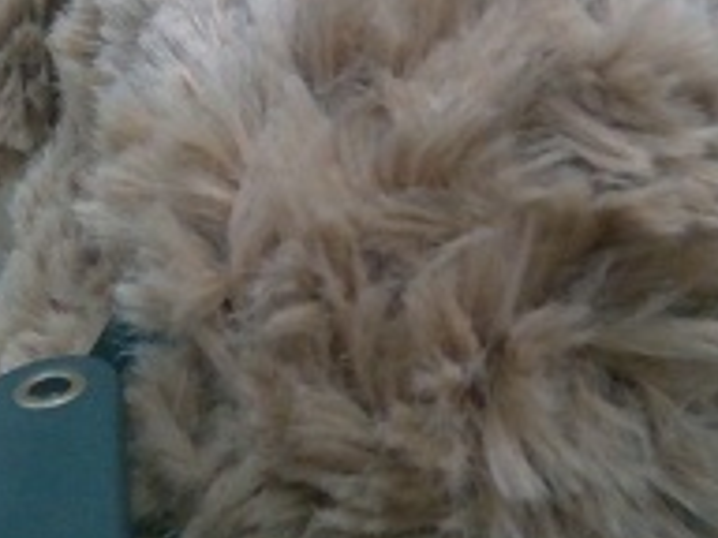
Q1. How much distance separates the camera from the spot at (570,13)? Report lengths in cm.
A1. 6.7 centimetres

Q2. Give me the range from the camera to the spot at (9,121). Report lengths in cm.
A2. 12.3 centimetres

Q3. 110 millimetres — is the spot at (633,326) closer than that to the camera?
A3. yes

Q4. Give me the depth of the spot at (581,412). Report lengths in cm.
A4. 6.5 centimetres

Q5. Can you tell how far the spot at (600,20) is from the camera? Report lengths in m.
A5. 0.067 metres

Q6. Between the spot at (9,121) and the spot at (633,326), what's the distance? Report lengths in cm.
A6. 9.9 centimetres

